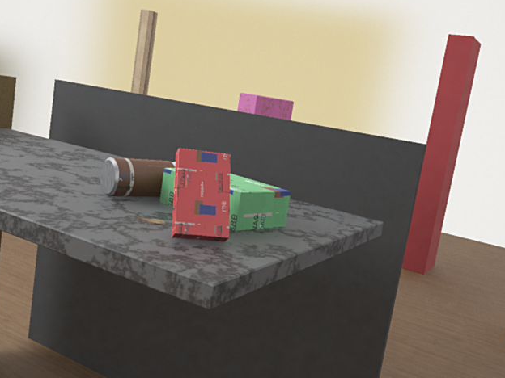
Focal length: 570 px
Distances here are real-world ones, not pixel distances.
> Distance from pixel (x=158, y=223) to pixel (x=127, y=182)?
6.3 inches.
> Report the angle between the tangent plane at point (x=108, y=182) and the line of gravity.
0 degrees.
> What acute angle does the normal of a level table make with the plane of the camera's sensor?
9 degrees.
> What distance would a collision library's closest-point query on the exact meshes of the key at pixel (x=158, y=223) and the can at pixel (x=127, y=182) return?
4.9 inches.
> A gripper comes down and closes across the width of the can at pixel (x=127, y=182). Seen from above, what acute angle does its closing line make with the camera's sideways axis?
50 degrees.
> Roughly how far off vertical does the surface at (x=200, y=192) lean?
31 degrees.
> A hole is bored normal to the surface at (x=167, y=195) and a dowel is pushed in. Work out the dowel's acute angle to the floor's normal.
90 degrees.
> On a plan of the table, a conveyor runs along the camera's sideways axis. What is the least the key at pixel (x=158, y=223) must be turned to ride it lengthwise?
11 degrees.
